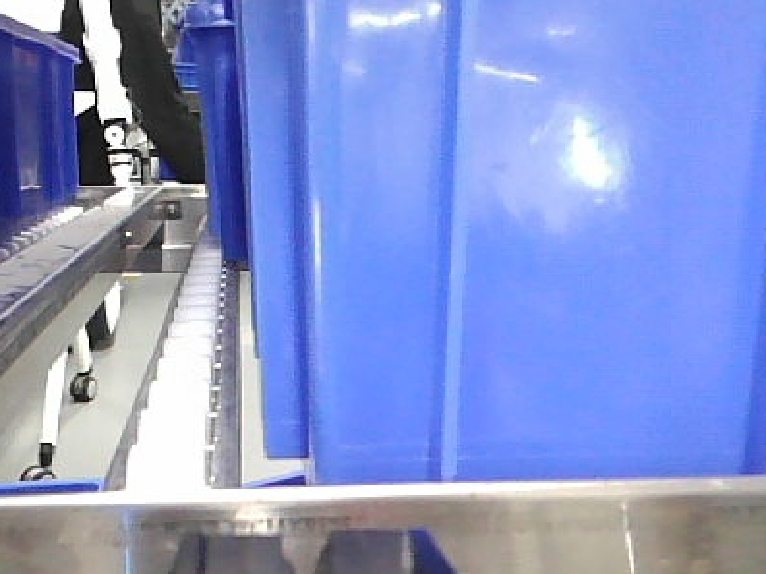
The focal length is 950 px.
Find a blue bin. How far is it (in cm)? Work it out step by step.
Position in the image: (14, 78)
Edges: (16, 24), (16, 229)
Apparent span = 229 - 24 = 205 px
Actual span ≈ 16.7 cm
Depth = focal length · actual span / apparent span = 950 · 16.7 / 205 = 77.4 cm
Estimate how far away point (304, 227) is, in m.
0.225
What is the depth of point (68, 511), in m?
0.201
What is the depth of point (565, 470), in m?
0.217
